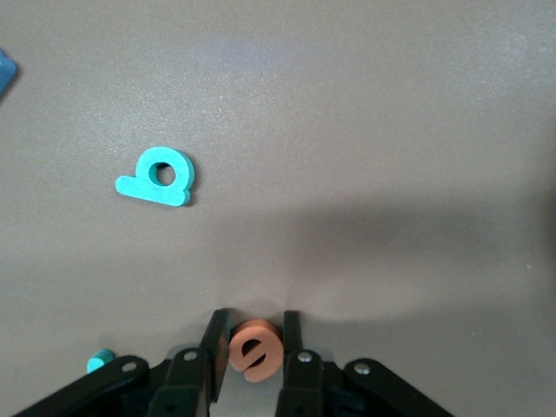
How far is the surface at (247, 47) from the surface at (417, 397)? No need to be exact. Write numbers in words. one hundred forty-five millimetres
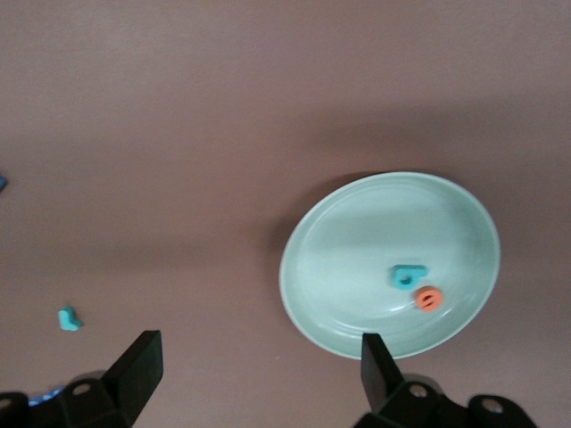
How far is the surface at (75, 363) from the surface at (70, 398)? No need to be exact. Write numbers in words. three hundred fifty-six millimetres
